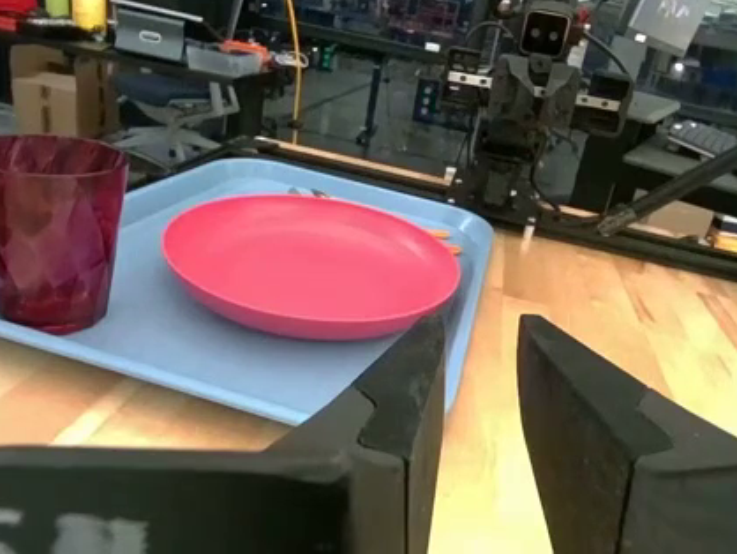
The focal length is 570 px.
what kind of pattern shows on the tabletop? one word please woodgrain
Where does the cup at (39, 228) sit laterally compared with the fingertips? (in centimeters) Left by 24.6 cm.
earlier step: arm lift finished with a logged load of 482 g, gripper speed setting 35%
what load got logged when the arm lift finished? the logged load was 482 g.
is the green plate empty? yes, but the plate is pinkish red
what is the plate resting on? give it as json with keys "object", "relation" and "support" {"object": "plate", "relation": "on", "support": "tray"}
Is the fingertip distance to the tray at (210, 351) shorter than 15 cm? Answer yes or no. No.
